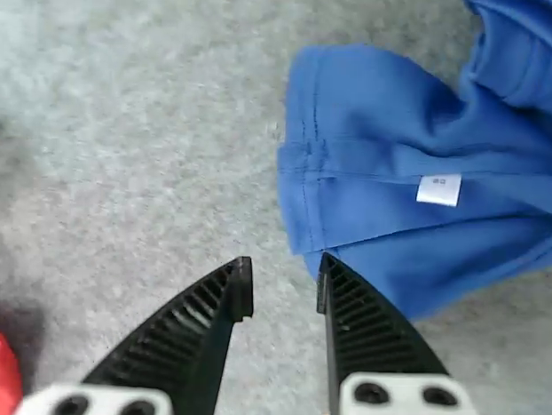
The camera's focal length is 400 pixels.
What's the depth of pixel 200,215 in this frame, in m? Approx. 0.205 meters.
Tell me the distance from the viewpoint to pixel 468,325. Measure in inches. Approx. 8.3 inches.
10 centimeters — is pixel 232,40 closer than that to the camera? No.
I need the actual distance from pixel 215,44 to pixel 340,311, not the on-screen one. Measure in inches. Approx. 5.5 inches.
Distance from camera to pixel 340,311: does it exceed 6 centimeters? Yes.
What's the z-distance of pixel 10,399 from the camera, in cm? Approx. 21.7 centimeters.
